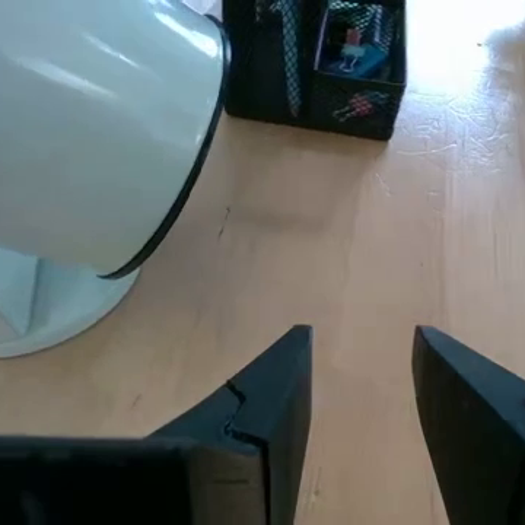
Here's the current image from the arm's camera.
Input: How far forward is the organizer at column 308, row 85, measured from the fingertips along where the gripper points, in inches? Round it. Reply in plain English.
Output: Measured along the approach axis, the fingertips are short of the organizer at column 308, row 85 by 8 in.
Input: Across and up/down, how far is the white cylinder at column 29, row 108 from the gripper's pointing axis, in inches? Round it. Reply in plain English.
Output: The alignment correction needed for the white cylinder at column 29, row 108 in gripper coordinates is 3 in left and 2 in up.
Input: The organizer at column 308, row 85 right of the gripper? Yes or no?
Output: No.
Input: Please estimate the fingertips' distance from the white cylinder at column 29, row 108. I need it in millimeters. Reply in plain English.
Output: The white cylinder at column 29, row 108 sits 102 mm from the gripper's fingertips.
